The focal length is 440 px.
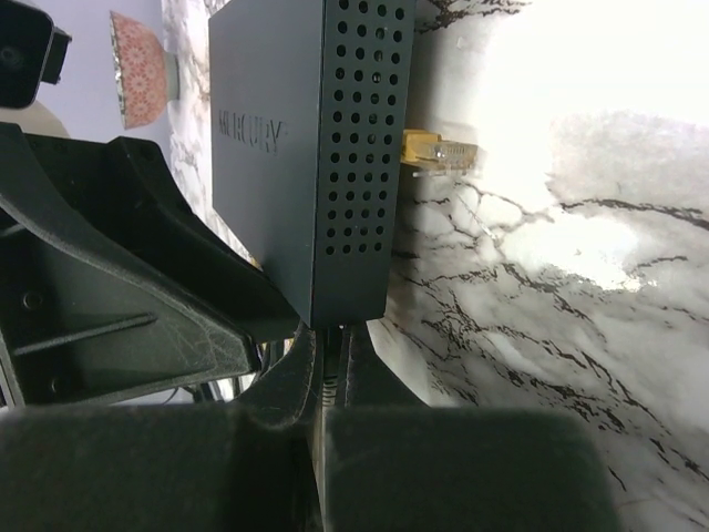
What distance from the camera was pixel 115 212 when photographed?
7.22 inches

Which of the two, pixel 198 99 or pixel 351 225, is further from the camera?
pixel 198 99

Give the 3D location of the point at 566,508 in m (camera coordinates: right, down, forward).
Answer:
(0.014, 0.016, 0.029)

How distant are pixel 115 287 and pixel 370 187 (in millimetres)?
89

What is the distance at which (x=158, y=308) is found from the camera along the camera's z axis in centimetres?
13.7

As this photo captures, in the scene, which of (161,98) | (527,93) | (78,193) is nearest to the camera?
(527,93)

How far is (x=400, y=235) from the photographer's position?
14.8 centimetres

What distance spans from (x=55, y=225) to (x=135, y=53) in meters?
0.363

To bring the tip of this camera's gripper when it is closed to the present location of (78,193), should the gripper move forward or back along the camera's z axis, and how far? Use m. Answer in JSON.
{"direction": "forward", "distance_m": 0.023}

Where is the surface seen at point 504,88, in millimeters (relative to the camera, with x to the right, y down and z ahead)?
(35, -43, 104)

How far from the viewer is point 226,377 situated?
13.5 cm

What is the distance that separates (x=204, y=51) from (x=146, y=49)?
118mm

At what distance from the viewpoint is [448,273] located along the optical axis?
0.129 m

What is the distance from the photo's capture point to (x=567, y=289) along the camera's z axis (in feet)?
0.315

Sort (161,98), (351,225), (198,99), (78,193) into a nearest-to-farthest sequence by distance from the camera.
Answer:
(351,225), (78,193), (198,99), (161,98)

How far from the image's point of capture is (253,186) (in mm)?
170

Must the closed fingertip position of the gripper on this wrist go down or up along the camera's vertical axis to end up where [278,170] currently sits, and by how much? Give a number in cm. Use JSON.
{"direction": "up", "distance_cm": 5.2}

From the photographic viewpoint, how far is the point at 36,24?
0.169 meters

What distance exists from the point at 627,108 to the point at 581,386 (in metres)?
0.058

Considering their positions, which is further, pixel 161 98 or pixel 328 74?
pixel 161 98

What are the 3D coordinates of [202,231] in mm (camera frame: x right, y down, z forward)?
(-64, -15, 179)

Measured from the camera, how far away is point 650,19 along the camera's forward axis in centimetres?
7.5

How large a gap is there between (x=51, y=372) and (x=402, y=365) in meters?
0.121

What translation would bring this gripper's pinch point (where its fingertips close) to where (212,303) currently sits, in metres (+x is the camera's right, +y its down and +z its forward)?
(-0.052, -0.006, 0.024)

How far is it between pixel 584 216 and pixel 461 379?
0.202 feet

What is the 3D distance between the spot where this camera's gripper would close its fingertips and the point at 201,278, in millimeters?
64

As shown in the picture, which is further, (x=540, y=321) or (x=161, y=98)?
(x=161, y=98)
